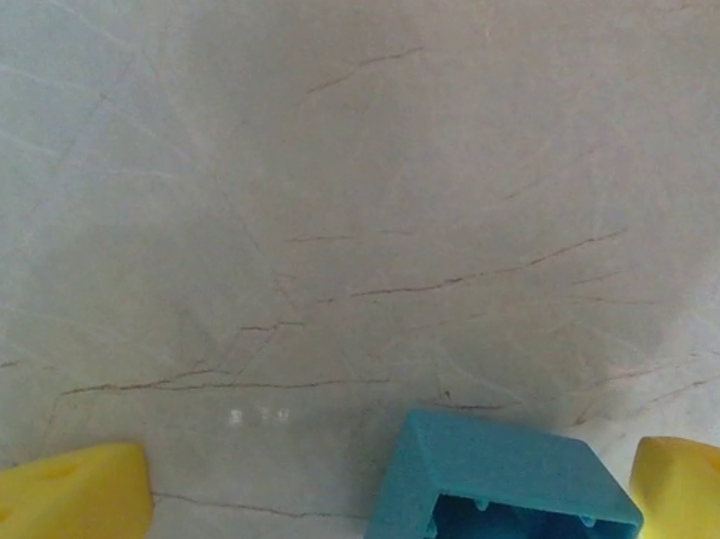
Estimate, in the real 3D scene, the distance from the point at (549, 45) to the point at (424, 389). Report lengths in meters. 0.06 m
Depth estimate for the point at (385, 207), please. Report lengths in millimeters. 86 mm
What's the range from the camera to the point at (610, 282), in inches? 4 in
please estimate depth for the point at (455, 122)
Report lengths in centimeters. 8 cm
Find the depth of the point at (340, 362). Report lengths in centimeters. 9 cm
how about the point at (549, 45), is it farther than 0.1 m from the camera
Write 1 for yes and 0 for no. 0
